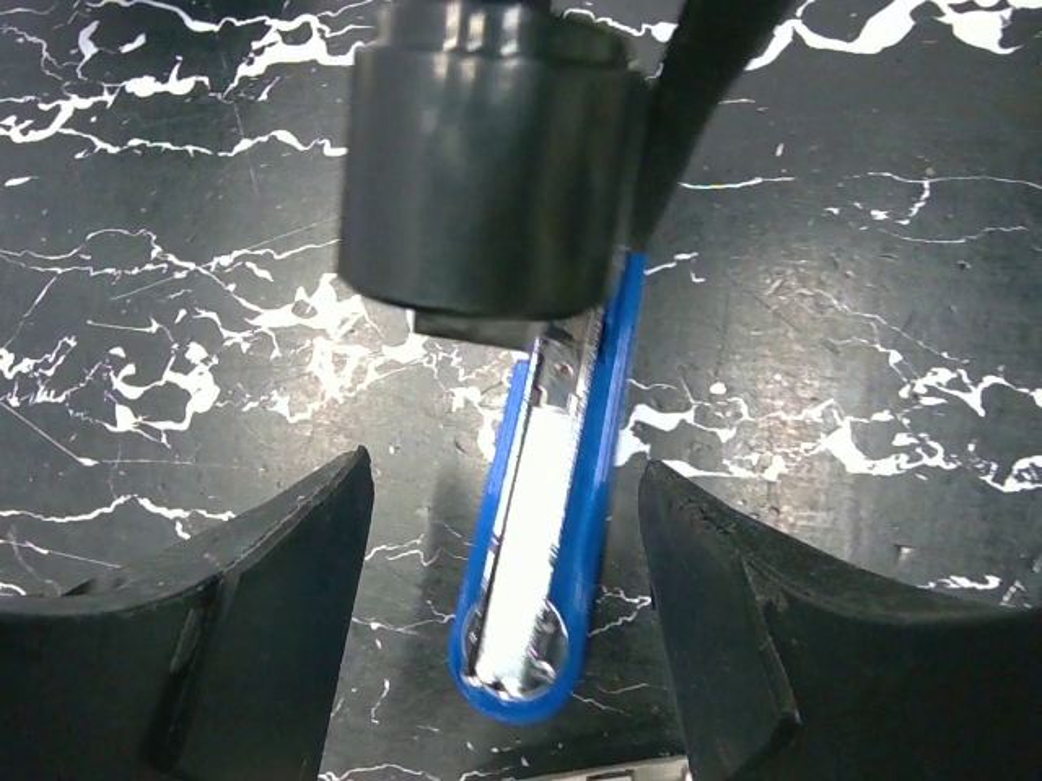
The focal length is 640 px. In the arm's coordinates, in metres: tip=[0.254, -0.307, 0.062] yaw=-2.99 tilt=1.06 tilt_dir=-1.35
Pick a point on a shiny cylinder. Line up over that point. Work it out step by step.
Shiny cylinder: at (497, 114)
Spot straight below the gripper: (501, 475)
Offset right in the picture ≈ 0.014 m
Offset up in the picture ≈ 0.021 m
Picture right, in the arm's axes = (cos(yaw), sin(yaw)) = (cos(-2.99), sin(-2.99)) = (-0.989, -0.151)
Picture up, in the arm's axes = (-sin(yaw), cos(yaw)) = (0.151, -0.989)
Move = offset right · picture right + offset up · picture up = 0.014 · (-0.989, -0.151) + 0.021 · (0.151, -0.989) = (-0.011, -0.023) m
New position = tip + move = (0.254, -0.307) + (-0.011, -0.023) = (0.243, -0.330) m
Distance to move = √((-0.011)² + (-0.023)²) = 0.025 m
Already lined up (within 0.02 m)? 0.025 ≥ 0.02, so no
